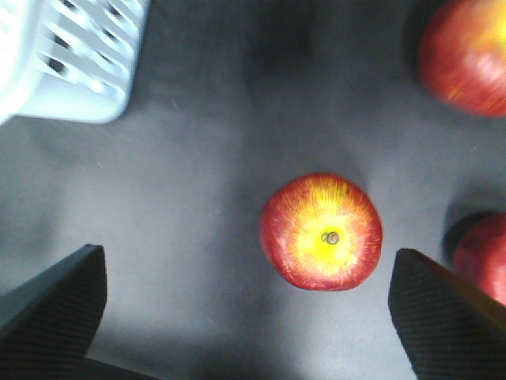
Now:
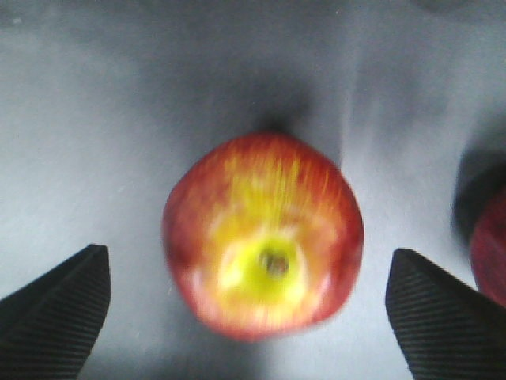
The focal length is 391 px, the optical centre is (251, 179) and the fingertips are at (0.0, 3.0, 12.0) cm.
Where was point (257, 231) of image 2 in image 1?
[323, 217]
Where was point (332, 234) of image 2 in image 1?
[365, 224]
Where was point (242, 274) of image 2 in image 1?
[312, 241]
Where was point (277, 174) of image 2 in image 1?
[335, 188]
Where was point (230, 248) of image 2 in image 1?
[307, 225]
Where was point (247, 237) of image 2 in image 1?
[317, 219]
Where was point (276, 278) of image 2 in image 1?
[331, 245]
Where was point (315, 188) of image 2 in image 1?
[356, 198]
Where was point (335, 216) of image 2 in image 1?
[366, 214]
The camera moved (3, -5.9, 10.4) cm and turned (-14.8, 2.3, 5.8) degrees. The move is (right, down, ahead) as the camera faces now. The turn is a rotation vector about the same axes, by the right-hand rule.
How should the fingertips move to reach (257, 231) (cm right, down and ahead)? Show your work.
Same point in image 1: (323, 217)
Lens distortion: small
Without the rotation = (323, 217) rotated by (14.8, -2.3, -5.8) degrees = (306, 109)
Shift in y = 109 - 231 = -122 px
Pixels from centre = 109 - 179 = -70 px
Depth = (focal length * move down - pixels from centre * move ahead) / shift = (391 * (-5.9) - (-70) * 10.4) / (-122) = (-2306.9 - (-728)) / (-122) = -1578.9 / (-122) = 12.9 cm
Right of the camera = (x - centre x) * depth / focal length = (257 - 251) * 12.9 / 391 = 0.2 cm
Down from the camera = (y - centre y) * depth / focal length = (231 - 179) * 12.9 / 391 = 1.7 cm
Offset = (right, down, depth) - fingertips = (0.2, 1.7, 12.9) - (0.0, 3.0, 12.0) = (0.2, -1.3, 0.9) cm
If I closed now, would that point be between the fingertips? maybe
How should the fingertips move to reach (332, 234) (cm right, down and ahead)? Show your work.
Same point in image 1: (365, 224)
Lens distortion: small
Without the rotation = (365, 224) rotated by (14.8, -2.3, -5.8) degrees = (348, 112)
Shift in y = 112 - 234 = -122 px
Pixels from centre = 112 - 179 = -67 px
Depth = (focal length * move down - pixels from centre * move ahead) / shift = (391 * (-5.9) - (-67) * 10.4) / (-122) = (-2306.9 - (-696.8)) / (-122) = -1610.1 / (-122) = 13.2 cm
Right of the camera = (x - centre x) * depth / focal length = (332 - 251) * 13.2 / 391 = 2.7 cm
Down from the camera = (y - centre y) * depth / focal length = (234 - 179) * 13.2 / 391 = 1.9 cm
Offset = (right, down, depth) - fingertips = (2.7, 1.9, 13.2) - (0.0, 3.0, 12.0) = (2.7, -1.1, 1.2) cm
If I closed now, would that point be between the fingertips? maybe
